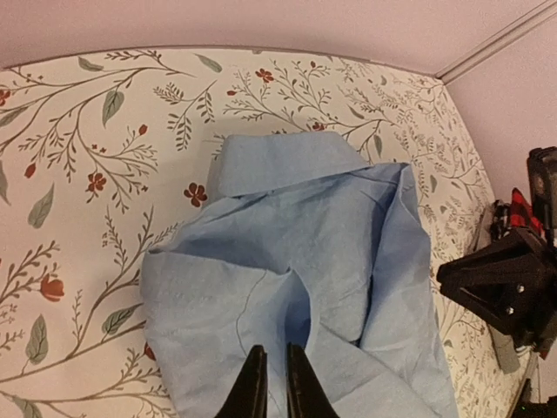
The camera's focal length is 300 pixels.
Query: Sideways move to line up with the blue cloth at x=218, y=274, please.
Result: 30 mm left
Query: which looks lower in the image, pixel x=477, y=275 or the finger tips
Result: the finger tips
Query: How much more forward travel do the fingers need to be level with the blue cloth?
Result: approx. 54 mm
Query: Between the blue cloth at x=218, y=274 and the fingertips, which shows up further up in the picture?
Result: the blue cloth at x=218, y=274
